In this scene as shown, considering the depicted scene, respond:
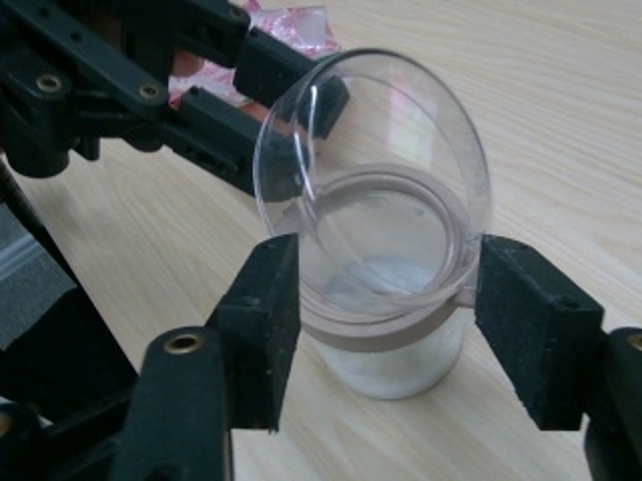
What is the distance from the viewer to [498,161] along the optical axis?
0.946 ft

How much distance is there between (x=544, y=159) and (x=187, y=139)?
0.232m

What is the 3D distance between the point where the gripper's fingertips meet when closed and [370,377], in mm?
100

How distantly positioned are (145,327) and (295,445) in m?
0.126

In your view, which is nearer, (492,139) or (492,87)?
(492,139)

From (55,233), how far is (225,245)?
0.149 m

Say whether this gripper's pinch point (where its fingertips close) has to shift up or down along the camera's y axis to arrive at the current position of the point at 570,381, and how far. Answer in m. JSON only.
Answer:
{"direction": "down", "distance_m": 0.017}

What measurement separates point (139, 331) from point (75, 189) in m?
0.165

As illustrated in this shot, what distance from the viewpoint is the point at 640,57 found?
31.2 centimetres

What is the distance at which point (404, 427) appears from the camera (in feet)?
0.696

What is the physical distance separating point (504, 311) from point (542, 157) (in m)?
0.237

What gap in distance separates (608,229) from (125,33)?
0.263 meters

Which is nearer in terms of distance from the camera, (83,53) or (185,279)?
(83,53)

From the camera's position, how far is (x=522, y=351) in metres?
0.078

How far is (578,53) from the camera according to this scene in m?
0.329

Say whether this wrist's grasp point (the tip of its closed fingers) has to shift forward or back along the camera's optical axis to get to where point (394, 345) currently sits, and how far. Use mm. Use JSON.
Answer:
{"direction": "forward", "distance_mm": 46}

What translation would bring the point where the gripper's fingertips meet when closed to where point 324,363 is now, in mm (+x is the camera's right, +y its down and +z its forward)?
(-15, 61, 129)

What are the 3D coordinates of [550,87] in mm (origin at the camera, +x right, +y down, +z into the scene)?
(173, -116, 315)

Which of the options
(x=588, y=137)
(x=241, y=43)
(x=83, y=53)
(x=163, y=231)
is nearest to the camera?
(x=83, y=53)

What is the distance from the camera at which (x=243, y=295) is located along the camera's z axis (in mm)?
76

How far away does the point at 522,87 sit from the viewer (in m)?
0.322

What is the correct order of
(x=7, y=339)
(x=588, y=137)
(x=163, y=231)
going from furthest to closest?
(x=7, y=339), (x=163, y=231), (x=588, y=137)

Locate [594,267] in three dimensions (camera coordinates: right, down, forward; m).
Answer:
(0.153, 0.015, 0.232)

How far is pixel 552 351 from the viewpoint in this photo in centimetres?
6.9

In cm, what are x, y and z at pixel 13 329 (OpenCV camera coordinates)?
(-78.0, 22.8, 116.2)

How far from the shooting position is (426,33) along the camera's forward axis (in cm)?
38.8

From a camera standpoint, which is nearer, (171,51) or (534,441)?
(171,51)
